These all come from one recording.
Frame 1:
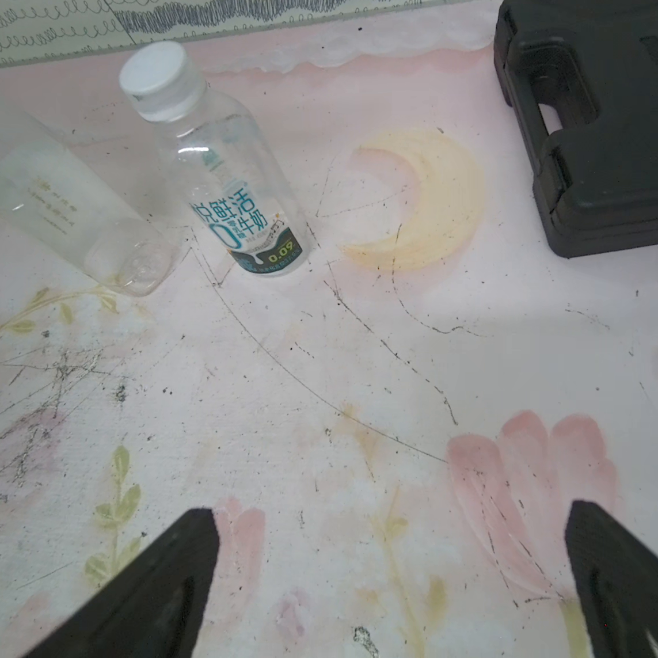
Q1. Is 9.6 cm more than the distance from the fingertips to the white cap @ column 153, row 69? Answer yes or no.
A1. No

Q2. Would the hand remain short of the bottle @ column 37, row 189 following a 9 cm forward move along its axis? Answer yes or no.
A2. Yes

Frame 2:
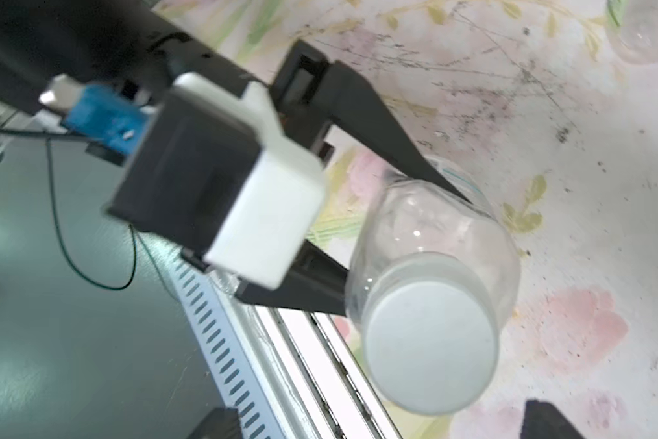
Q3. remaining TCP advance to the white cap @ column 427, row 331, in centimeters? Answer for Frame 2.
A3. 3 cm

